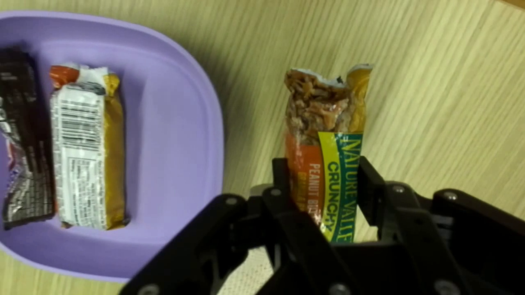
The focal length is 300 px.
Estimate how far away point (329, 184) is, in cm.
14.8
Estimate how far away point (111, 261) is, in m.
0.236
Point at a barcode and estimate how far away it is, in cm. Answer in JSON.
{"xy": [81, 116], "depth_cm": 19.2}
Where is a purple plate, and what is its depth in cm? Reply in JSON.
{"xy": [170, 101], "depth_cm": 21.5}
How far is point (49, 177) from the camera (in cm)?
21.8
